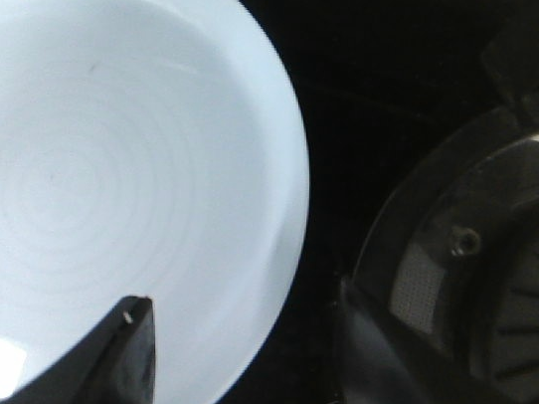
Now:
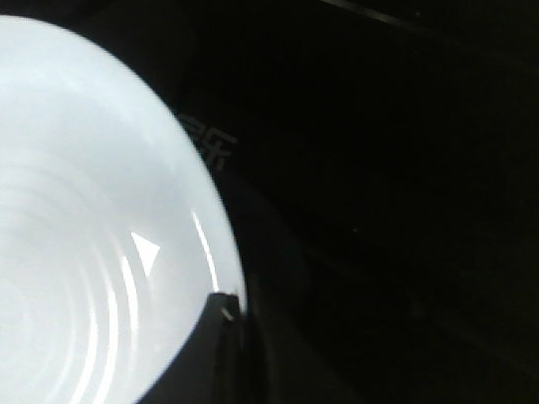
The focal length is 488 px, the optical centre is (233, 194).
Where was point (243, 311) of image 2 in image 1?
on the gripper
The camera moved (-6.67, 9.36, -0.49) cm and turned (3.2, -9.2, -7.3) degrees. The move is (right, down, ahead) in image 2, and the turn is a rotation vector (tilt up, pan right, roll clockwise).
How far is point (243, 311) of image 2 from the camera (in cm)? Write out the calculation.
In image 1: it moves with the camera, so can't triangulate
Depth by eye ≈ 10.1 cm
